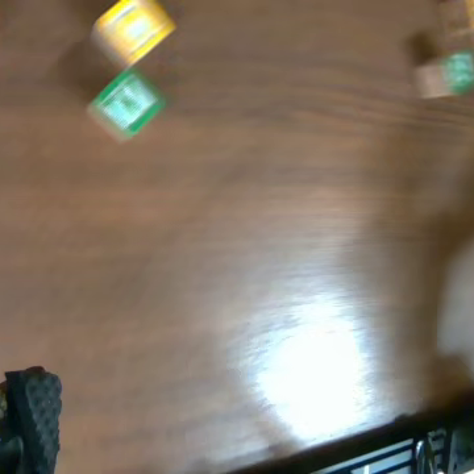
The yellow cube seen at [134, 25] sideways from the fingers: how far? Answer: Left by 8.1 cm.
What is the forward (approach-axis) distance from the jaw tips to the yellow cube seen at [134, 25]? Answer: 21.6 cm.
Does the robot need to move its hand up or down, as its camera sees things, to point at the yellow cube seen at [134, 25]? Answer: Up.
